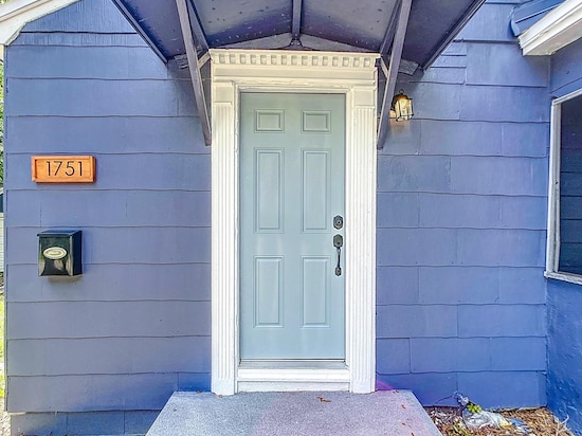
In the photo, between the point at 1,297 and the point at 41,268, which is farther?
the point at 1,297

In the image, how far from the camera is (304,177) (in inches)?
90.5

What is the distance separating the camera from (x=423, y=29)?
1828 millimetres

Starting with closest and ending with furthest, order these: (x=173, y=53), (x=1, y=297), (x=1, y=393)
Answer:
(x=173, y=53) → (x=1, y=393) → (x=1, y=297)

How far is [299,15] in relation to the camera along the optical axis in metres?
1.93

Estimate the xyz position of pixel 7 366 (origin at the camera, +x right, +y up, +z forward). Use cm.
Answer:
(-170, -89, 230)

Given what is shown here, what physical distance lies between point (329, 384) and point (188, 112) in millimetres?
1862

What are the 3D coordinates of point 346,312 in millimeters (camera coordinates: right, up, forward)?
(349, -589, 2286)

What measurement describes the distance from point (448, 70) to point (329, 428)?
219 cm

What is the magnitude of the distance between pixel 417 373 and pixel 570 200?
148 centimetres

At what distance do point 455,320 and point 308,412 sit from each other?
107 centimetres

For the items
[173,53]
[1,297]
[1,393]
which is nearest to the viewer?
[173,53]

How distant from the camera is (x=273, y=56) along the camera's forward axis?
7.15 feet

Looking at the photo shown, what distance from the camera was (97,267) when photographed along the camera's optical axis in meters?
2.26

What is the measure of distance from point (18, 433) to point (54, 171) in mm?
1594

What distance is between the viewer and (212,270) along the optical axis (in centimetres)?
225

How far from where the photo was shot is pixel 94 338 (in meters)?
2.29

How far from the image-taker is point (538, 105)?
2.25 metres

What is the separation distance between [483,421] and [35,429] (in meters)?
2.72

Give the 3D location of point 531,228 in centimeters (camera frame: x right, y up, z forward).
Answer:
(153, -6, 227)

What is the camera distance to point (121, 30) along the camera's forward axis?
7.30 feet

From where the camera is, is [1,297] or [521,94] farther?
[1,297]
